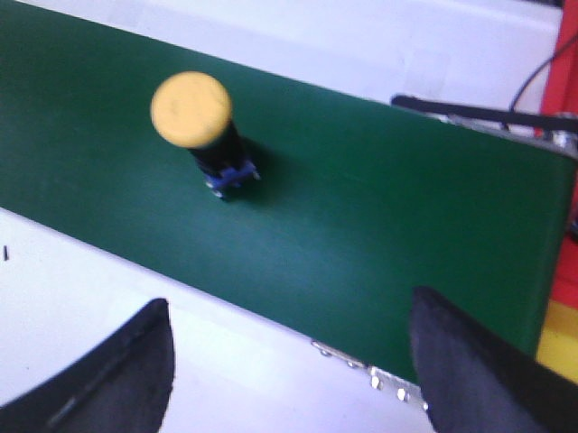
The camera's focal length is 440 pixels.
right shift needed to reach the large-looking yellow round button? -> No
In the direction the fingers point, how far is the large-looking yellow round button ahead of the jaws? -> 10.1 cm
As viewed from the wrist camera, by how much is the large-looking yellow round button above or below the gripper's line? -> Up 4.3 cm
